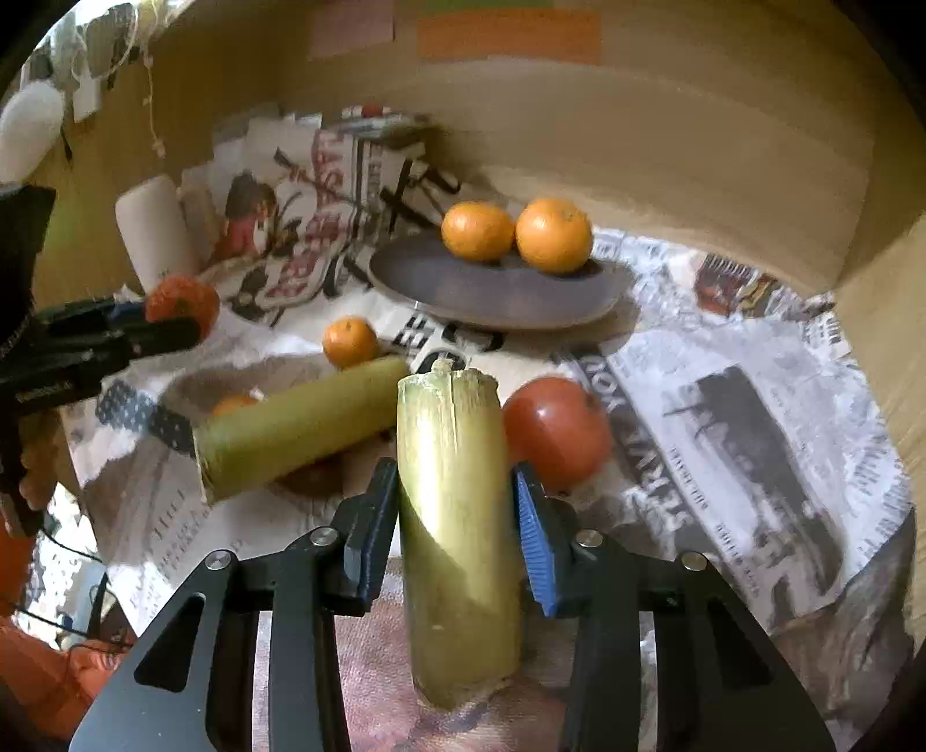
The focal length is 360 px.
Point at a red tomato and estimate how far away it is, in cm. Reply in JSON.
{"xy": [557, 429], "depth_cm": 13.3}
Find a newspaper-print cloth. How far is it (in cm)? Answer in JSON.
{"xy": [753, 453], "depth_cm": 15.7}
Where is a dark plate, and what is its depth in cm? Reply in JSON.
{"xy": [509, 296], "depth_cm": 25.8}
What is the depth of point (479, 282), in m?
0.275
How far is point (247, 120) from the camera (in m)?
0.351
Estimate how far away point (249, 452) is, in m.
0.120
